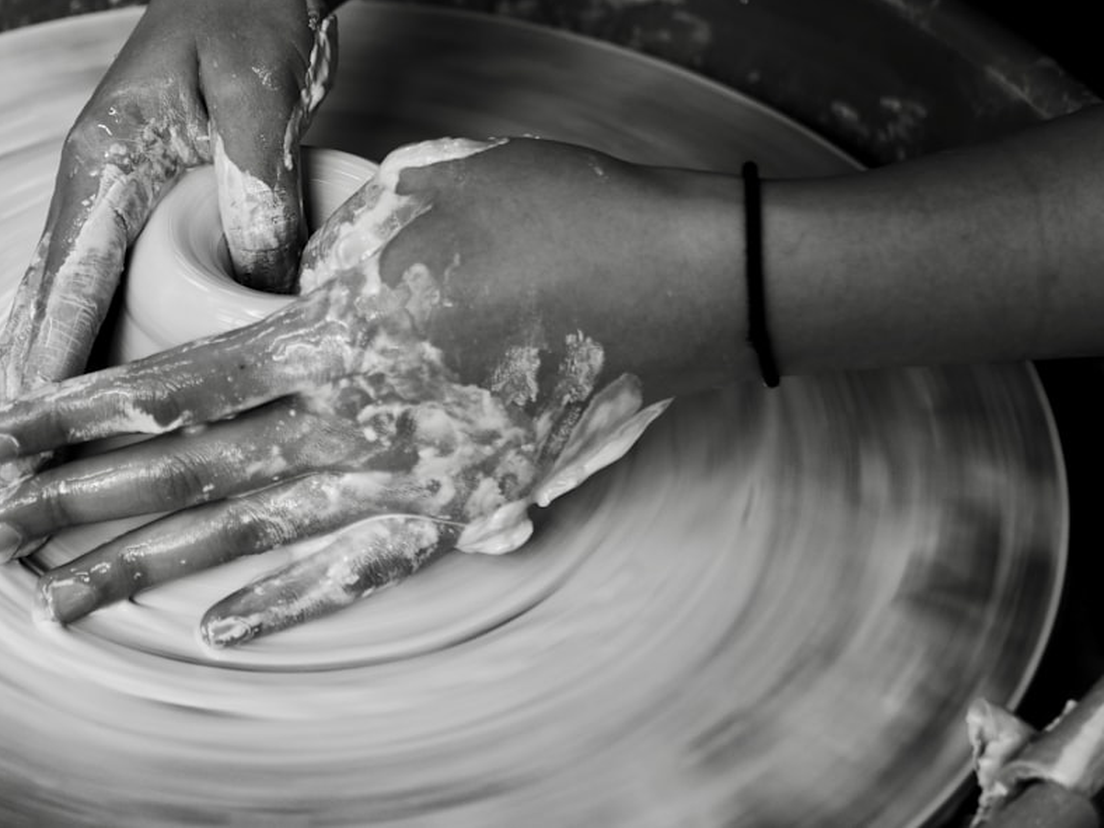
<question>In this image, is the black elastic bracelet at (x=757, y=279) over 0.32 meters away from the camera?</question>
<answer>Yes.</answer>
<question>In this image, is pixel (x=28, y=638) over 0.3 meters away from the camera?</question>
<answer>Yes.</answer>
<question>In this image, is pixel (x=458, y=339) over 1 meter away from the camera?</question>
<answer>No.</answer>
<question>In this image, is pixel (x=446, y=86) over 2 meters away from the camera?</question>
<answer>No.</answer>
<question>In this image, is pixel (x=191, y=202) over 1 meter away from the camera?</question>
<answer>No.</answer>
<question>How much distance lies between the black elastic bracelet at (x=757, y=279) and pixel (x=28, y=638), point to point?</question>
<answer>The distance is about 191 millimeters.</answer>
